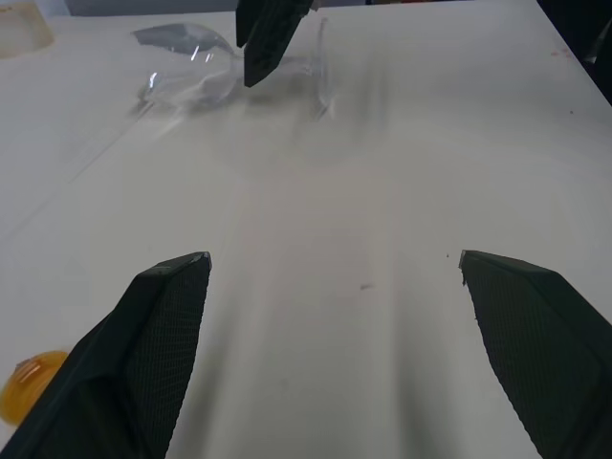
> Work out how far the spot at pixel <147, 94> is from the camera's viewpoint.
Approx. 370 mm.
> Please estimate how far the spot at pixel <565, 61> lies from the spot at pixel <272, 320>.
Approx. 382 mm.
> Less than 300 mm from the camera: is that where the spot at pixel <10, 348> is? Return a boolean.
True
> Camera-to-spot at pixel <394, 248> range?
Approx. 205 mm.
